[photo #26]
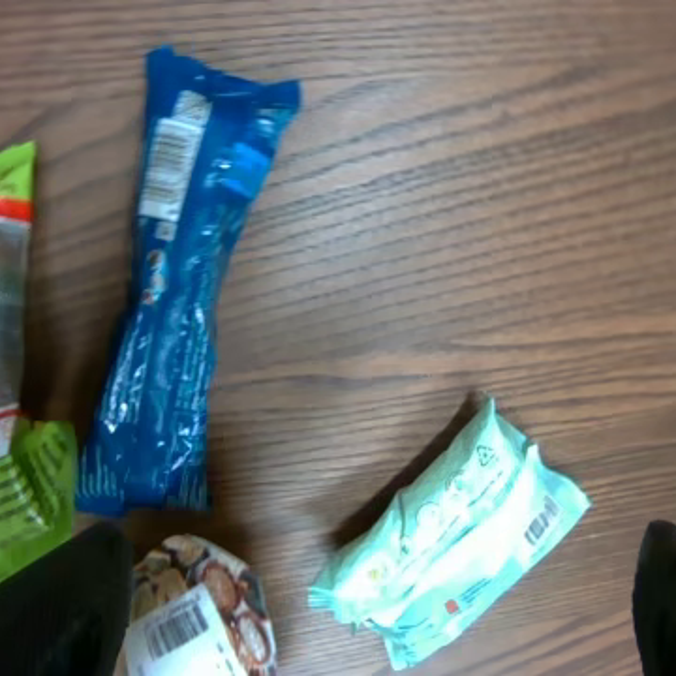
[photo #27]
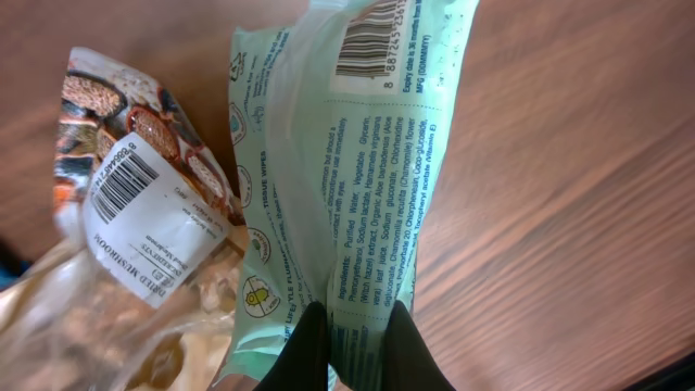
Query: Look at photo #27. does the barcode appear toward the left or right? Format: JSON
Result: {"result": "left"}
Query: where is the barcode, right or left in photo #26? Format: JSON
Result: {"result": "right"}
